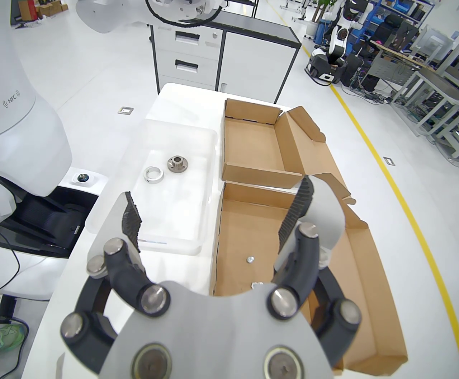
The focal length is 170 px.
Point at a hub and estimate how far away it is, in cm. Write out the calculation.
Location: (175, 163)
Opposite edges: (167, 164), (187, 164)
Size in the image = 187 - 167 = 20 px
True size: about 5.5 cm
Depth = focal length * true size / size in the image = 170 * 5.5 / 20 = 46.8 cm
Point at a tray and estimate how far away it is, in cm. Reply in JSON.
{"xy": [186, 143], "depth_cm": 50.1}
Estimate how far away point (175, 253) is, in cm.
35.6
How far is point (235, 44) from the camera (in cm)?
83.0
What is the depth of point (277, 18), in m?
4.131
